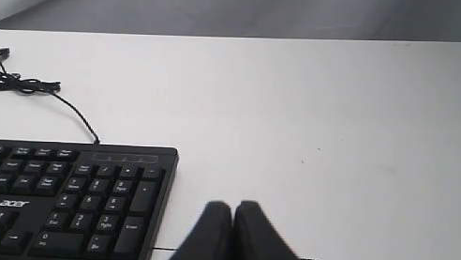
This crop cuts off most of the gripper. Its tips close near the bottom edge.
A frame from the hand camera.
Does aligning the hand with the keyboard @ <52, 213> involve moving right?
no

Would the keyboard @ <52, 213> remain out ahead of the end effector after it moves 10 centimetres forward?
yes

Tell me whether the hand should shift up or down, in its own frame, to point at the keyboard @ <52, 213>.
down

